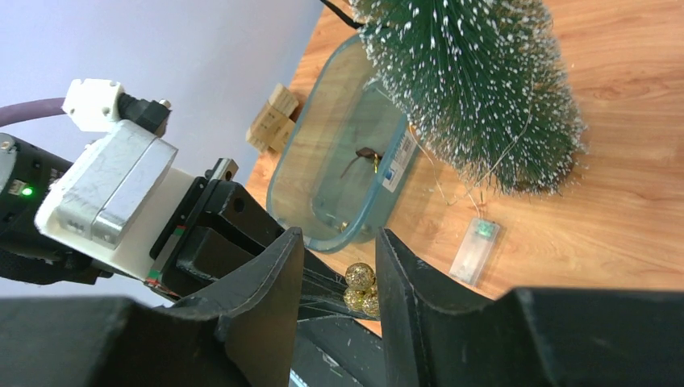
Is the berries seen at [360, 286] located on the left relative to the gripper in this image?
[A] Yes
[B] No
B
